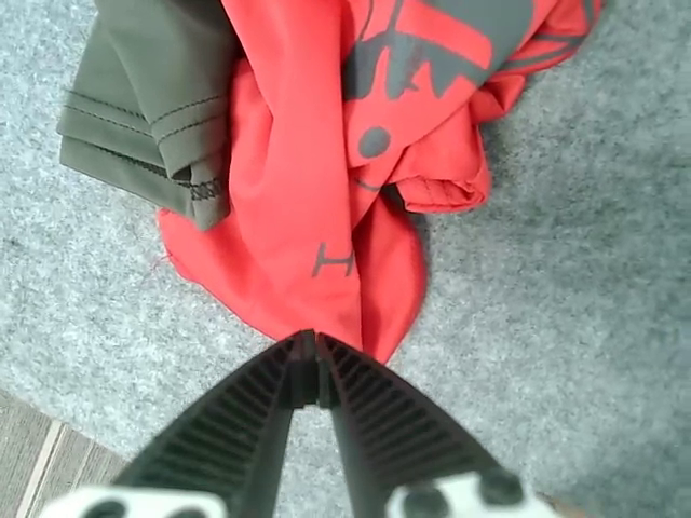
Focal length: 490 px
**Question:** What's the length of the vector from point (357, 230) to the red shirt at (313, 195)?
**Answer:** Straight line: 3.5 centimetres.

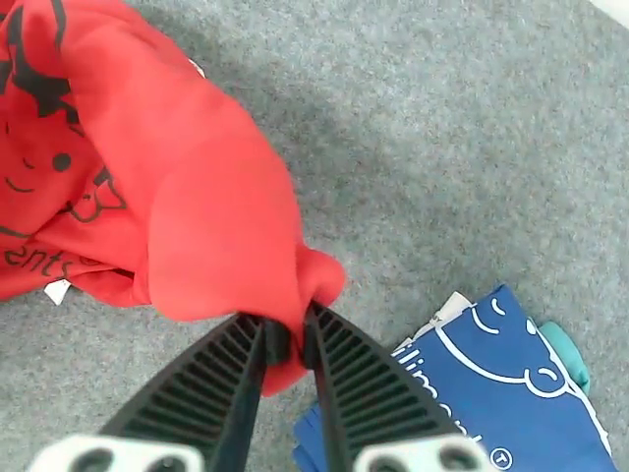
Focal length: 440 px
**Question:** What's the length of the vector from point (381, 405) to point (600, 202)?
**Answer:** Straight line: 32.9 centimetres.

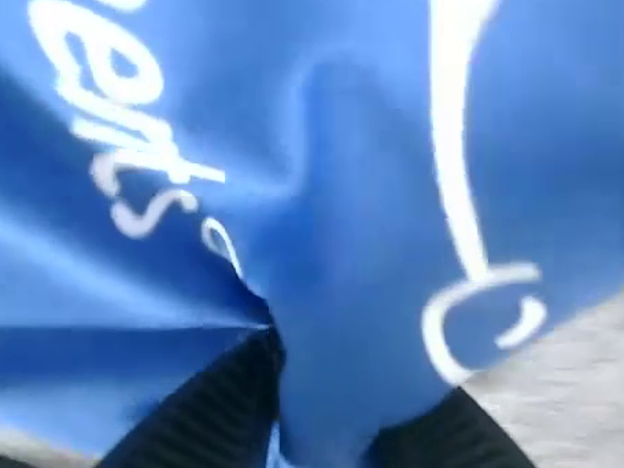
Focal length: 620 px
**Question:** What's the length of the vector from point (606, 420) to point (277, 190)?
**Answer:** Straight line: 10.7 centimetres.

